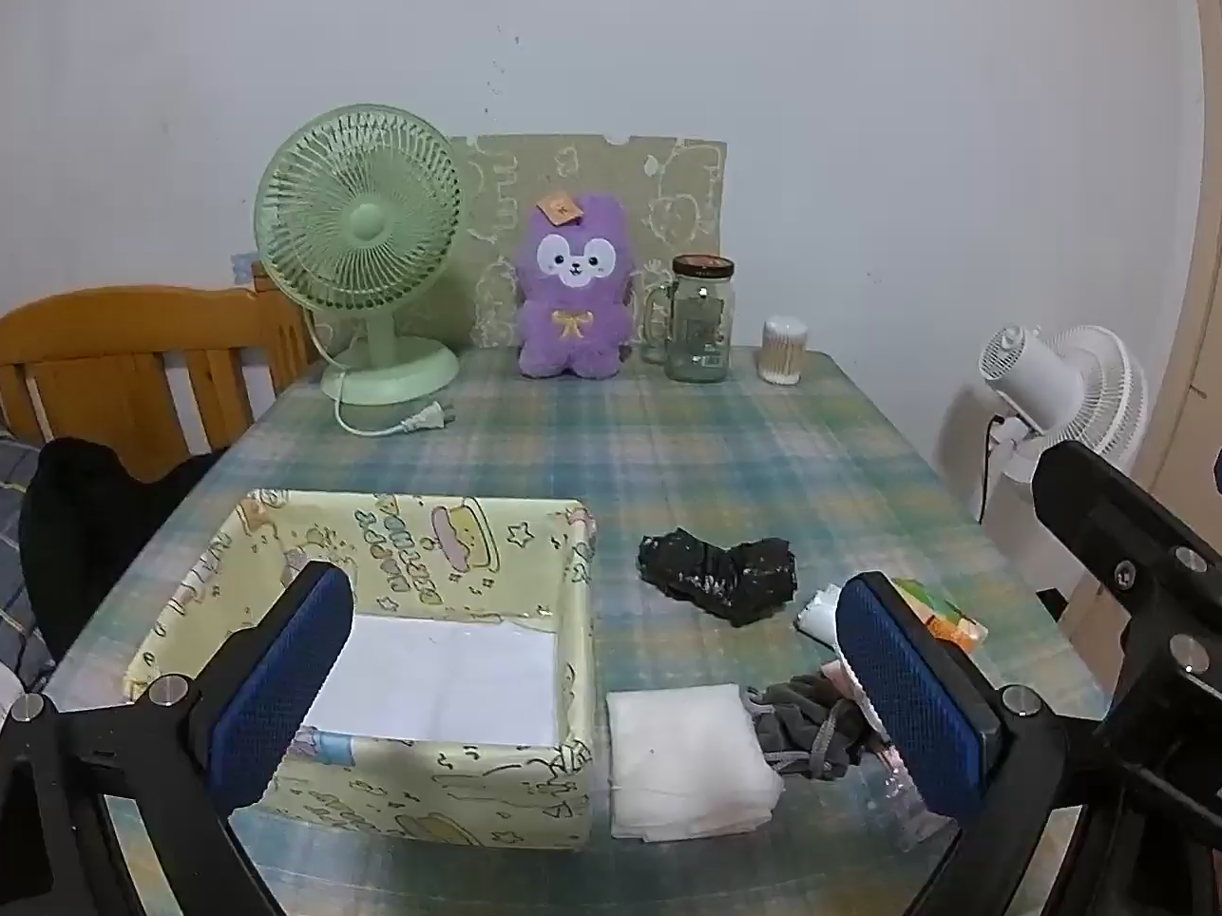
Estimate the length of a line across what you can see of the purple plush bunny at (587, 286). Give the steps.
Real size ≈ 12.2 cm
Opposite edges: (522, 286), (626, 286)
Apparent size = 626 - 522 = 104 px
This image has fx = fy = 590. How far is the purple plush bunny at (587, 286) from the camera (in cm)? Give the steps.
Depth = focal length * real size / apparent size = 590 * 12.2 / 104 = 69.2 cm
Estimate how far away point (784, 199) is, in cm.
70.7
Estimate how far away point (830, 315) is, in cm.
77.7
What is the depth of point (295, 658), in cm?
8.2
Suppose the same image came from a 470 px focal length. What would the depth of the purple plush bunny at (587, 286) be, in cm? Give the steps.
Depth = focal length * real size / apparent size = 470 * 12.2 / 104 = 55.1 cm
